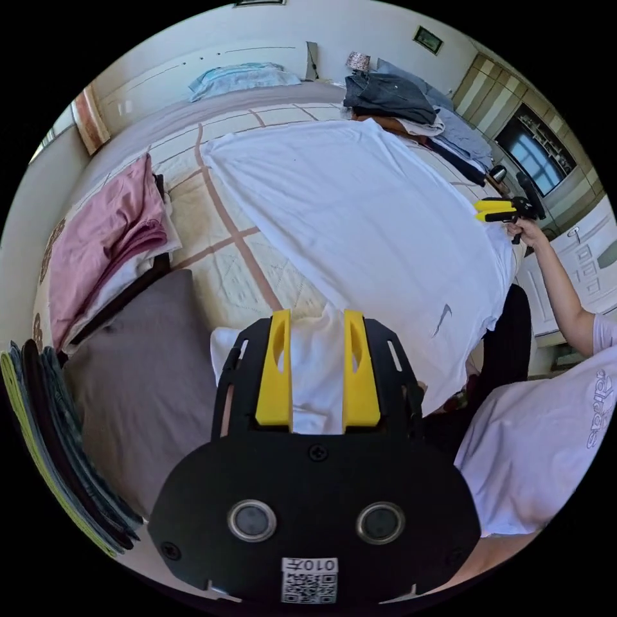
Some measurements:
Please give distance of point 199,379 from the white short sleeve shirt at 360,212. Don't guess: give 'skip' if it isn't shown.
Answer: around 0.307 m
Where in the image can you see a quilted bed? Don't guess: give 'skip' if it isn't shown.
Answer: 218,258
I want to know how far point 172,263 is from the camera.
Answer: around 0.204 m
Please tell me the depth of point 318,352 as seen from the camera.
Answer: around 0.185 m
